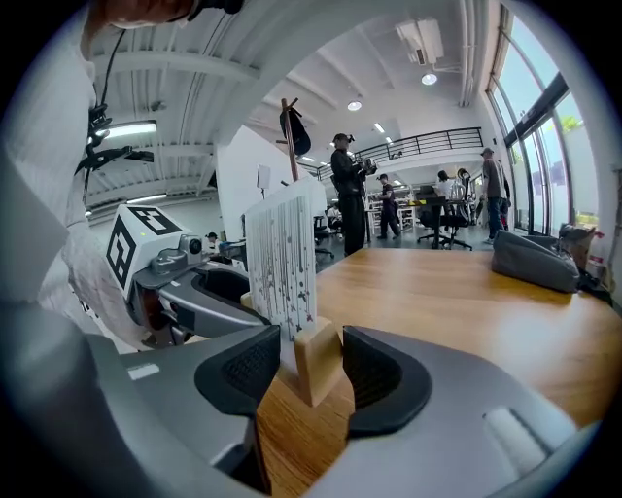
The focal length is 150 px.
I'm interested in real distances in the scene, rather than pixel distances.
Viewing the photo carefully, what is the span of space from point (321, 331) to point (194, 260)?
161 mm

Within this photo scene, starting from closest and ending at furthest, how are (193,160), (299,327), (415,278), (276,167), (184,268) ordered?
(299,327) → (184,268) → (415,278) → (193,160) → (276,167)

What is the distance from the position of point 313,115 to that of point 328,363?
623.8 cm

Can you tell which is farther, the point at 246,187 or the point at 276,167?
the point at 276,167

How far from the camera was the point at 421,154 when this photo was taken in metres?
3.806

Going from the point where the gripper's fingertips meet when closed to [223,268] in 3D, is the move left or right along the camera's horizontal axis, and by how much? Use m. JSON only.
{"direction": "left", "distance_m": 0.101}

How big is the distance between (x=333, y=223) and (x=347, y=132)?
3.552 meters

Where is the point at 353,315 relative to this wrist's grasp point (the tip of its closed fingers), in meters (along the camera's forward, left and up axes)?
(0.188, -0.096, -0.085)

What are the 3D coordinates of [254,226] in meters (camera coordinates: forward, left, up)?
(0.116, 0.048, 0.021)

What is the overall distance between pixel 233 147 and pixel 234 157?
224 mm

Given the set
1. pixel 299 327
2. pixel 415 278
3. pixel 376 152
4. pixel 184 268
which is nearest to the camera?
pixel 299 327

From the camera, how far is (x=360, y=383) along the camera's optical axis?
0.076m

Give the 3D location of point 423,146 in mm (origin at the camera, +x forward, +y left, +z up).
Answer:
(3757, -3916, 3688)

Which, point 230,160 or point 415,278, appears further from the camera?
point 230,160

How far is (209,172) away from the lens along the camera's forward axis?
2.875 meters

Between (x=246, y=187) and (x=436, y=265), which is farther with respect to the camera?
(x=246, y=187)

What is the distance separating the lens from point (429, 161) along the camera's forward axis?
12.254 feet

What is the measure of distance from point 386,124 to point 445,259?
6.168 metres

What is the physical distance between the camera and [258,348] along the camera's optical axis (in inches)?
3.02

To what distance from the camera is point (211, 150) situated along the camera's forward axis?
87.46 inches

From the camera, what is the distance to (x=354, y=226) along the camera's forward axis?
5.232 feet

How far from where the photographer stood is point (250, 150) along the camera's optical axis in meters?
2.749

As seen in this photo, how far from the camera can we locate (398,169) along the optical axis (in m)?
4.426

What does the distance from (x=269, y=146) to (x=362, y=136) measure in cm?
358.9

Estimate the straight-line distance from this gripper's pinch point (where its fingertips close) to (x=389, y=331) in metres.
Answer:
0.212

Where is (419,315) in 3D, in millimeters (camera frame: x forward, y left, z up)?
(243, -217, -130)

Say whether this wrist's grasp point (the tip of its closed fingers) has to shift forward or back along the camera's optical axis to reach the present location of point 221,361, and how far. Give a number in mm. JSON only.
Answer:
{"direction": "back", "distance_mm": 55}
